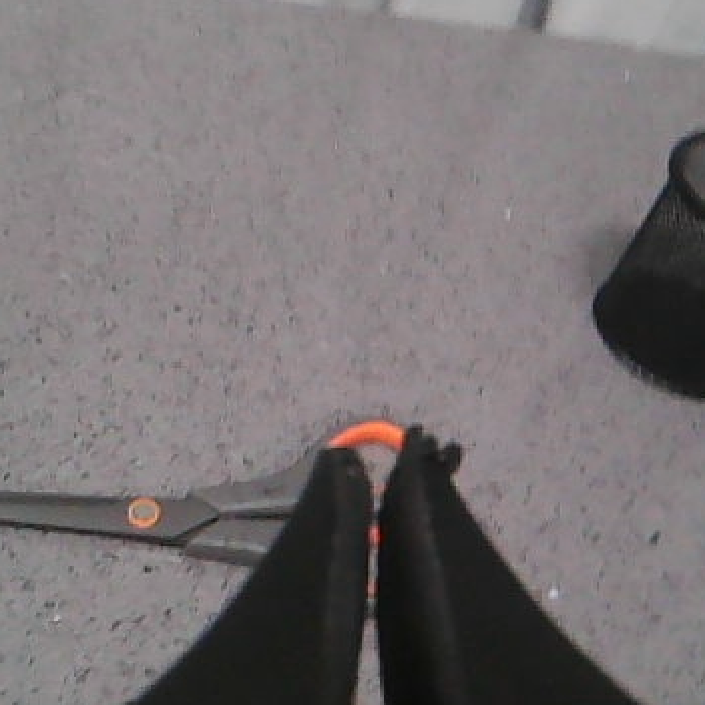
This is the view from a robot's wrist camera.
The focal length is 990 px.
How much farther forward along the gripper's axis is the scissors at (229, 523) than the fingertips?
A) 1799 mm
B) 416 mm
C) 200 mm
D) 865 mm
C)
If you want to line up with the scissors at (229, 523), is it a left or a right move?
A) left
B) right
A)
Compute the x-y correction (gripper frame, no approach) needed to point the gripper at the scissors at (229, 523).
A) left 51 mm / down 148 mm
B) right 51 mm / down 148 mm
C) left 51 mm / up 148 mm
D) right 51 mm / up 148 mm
A)
